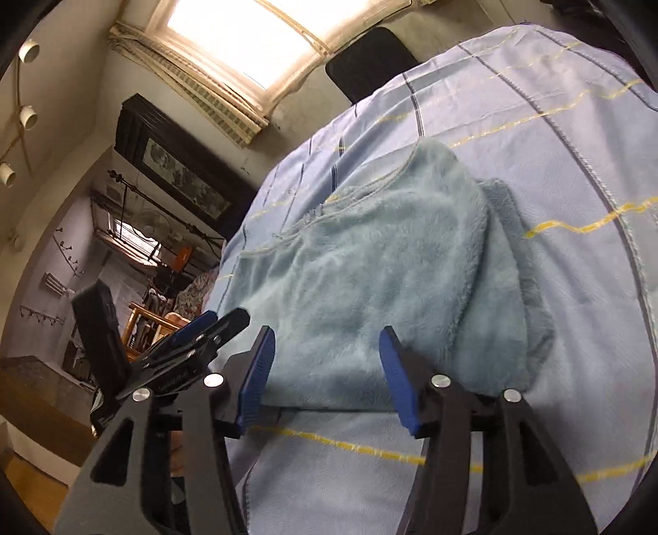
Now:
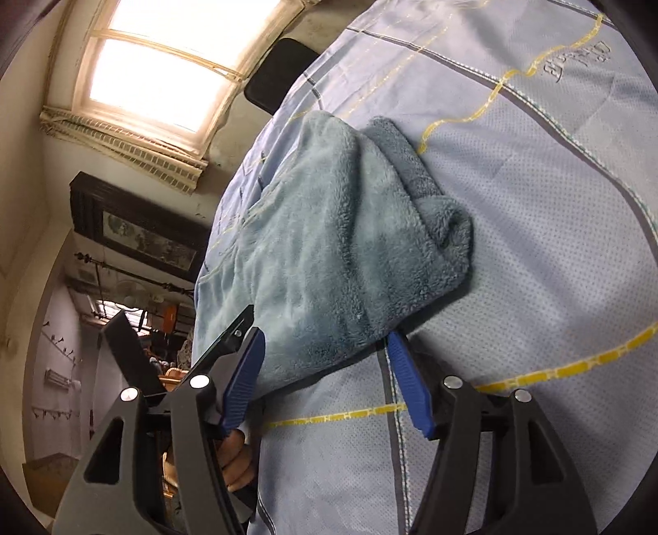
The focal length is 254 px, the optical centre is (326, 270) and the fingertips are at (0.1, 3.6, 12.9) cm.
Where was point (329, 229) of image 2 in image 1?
[448, 307]
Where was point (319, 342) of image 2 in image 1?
[384, 388]
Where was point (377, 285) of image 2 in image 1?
[471, 375]
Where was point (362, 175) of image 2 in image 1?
[486, 257]
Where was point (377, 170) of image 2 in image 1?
[505, 263]
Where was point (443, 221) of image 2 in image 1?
[540, 338]
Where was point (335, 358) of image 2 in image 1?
[390, 404]
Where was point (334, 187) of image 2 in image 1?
[461, 260]
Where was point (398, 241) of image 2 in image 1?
[506, 349]
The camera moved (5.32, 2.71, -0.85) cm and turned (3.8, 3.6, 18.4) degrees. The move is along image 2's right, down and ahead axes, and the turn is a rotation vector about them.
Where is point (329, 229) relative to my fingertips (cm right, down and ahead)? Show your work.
Match in image 1: (448, 307)
Lens distortion: too large to triangulate
Depth by eye ~ 14.0 cm
Right of the camera = (x - centre x) * depth / focal length = (329 - 326) * 14.0 / 254 = 0.2 cm
Down from the camera = (y - centre y) * depth / focal length = (229 - 270) * 14.0 / 254 = -2.3 cm
Offset = (right, down, depth) - fingertips = (0.2, -2.3, 14.0) - (0.1, 3.6, 12.9) = (0.1, -5.9, 1.1) cm
If I closed now, would that point be between the fingertips? no
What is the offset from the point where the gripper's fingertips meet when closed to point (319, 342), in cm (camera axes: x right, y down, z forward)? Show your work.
Match in image 1: (384, 388)
Lens distortion: too large to triangulate
Depth by eye ~ 14.6 cm
Right of the camera ~ -0.4 cm
Down from the camera ~ 4.3 cm
Offset = (right, down, depth) - fingertips = (-0.4, 4.3, 14.6) - (0.1, 3.6, 12.9) = (-0.5, 0.7, 1.7) cm
If I closed now, would that point be between the fingertips? maybe
